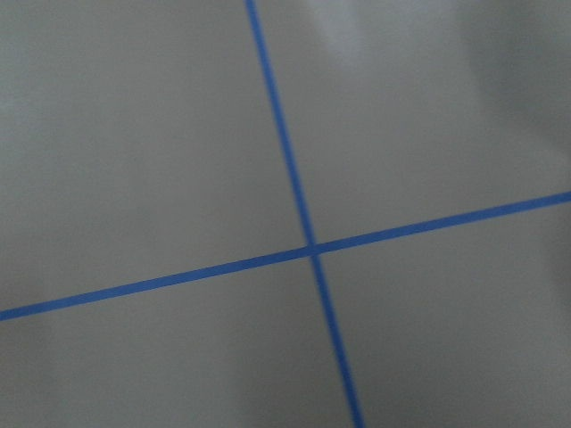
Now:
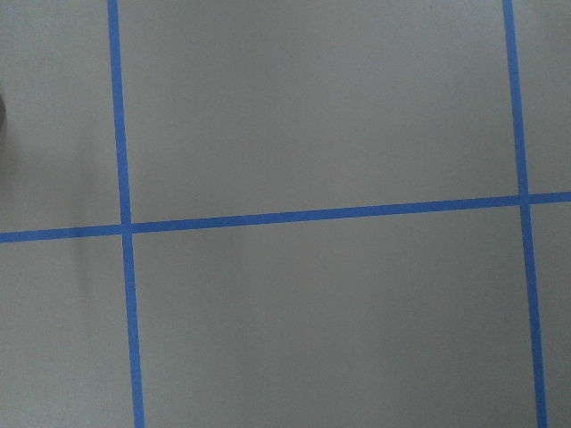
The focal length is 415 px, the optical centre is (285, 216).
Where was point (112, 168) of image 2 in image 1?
out of view
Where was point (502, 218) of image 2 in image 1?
[292, 273]
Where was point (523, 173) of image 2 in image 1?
[307, 224]
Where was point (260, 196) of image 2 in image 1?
[53, 282]
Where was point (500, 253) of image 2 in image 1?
[294, 308]
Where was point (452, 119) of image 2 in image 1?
[230, 182]
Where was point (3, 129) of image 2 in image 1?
out of view
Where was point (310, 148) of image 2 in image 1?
[97, 229]
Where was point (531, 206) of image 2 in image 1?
[319, 256]
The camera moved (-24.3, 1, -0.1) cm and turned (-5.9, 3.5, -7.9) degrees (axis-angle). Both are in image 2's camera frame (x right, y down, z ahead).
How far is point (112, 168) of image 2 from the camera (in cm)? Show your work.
In image 1: out of view, so can't triangulate
Estimated depth ≈ 41.4 cm
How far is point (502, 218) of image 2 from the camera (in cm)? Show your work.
In image 1: (292, 273)
Lens distortion: small
Corrected for the turn = (292, 273) rotated by (5.9, -3.5, 7.9) degrees = (262, 229)
Parallax in x = 262 − 502 = -240 px
Pixels from centre = 262 − 285 = -23 px
Depth = (focal length × move right − pixels from centre × move ahead) / parallax = (415 × (-24.3) − (-23) × (-0.1)) / (-240) = (-10084.5 − 2.3) / (-240) = -10086.8 / (-240) = 42.0 cm
